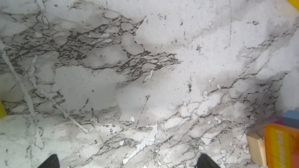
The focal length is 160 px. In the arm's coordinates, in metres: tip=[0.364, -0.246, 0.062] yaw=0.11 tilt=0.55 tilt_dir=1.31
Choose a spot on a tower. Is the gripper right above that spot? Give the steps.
Tower: at (295, 149)
Spot straight below the gripper: (112, 134)
Error right in the image ≈ 0.164 m
Error up in the image ≈ -0.012 m
Image right, in the arm's axes = (cos(yaw), sin(yaw)) = (cos(0.11), sin(0.11)) = (0.994, 0.110)
Image up, in the arm's axes = (-sin(yaw), cos(yaw)) = (-0.110, 0.994)
Move = error right · image right + error up · image up = 0.164 · (0.994, 0.110) + (-0.012) · (-0.110, 0.994) = (0.164, 0.006) m
New position = tip + move = (0.364, -0.246) + (0.164, 0.006) = (0.528, -0.240) m
Distance to move = √(0.164² + 0.006²) = 0.164 m
Lined up (within 0.02 m)? 0.164 ≥ 0.02, so no
